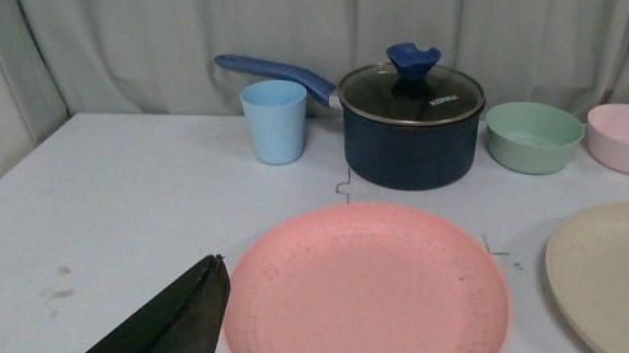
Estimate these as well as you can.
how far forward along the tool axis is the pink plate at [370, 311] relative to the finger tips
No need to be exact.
220 millimetres
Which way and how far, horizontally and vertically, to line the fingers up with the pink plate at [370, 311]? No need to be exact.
left by 14 millimetres, then down by 254 millimetres
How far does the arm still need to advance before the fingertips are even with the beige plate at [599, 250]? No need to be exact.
291 millimetres
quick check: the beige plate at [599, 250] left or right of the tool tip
right
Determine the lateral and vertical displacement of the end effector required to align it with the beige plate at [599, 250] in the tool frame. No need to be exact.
right by 202 millimetres, then down by 250 millimetres
